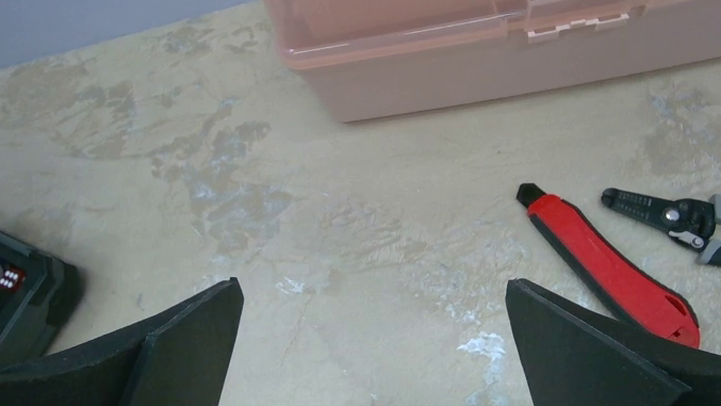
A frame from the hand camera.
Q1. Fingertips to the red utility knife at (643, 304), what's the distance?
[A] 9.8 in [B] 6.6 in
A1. [A] 9.8 in

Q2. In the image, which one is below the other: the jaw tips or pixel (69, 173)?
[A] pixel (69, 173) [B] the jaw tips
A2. [B] the jaw tips

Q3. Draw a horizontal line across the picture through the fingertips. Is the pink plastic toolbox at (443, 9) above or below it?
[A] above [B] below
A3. [A] above

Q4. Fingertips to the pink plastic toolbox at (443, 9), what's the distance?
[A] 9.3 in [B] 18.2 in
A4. [A] 9.3 in

